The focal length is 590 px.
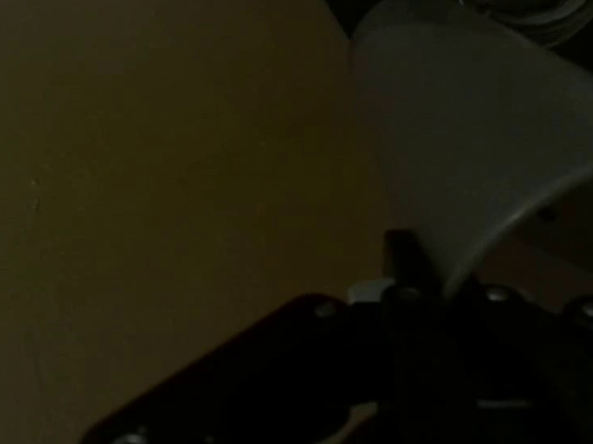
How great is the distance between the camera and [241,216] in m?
0.501

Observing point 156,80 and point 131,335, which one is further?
point 156,80

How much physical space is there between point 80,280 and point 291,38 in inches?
12.08

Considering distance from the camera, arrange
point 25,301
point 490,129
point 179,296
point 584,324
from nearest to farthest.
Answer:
point 584,324, point 490,129, point 25,301, point 179,296

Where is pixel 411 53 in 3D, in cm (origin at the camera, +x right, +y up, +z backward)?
(3.8, 5.7, -19.7)

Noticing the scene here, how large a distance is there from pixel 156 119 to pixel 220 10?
143 mm

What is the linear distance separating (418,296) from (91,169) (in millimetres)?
403

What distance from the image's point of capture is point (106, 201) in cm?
47.1

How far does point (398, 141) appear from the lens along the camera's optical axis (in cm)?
18.0

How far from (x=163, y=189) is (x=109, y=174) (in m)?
0.044

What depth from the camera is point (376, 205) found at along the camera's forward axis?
1.752 ft

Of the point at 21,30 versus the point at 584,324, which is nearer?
the point at 584,324

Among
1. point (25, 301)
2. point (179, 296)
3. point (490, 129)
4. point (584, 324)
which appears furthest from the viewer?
point (179, 296)

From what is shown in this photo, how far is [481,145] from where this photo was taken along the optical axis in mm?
144

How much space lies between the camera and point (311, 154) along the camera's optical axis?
0.538m

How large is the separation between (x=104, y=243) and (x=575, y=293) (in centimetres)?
35.6

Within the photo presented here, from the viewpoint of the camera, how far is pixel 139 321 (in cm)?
44.5

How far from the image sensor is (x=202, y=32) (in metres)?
0.563

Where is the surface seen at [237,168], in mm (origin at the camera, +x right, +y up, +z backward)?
(-51, 47, -517)

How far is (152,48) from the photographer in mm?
541

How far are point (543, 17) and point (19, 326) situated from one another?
1.275 ft

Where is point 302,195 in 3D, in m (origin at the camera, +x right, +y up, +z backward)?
(0.005, 0.024, -0.522)

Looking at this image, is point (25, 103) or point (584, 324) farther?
point (25, 103)
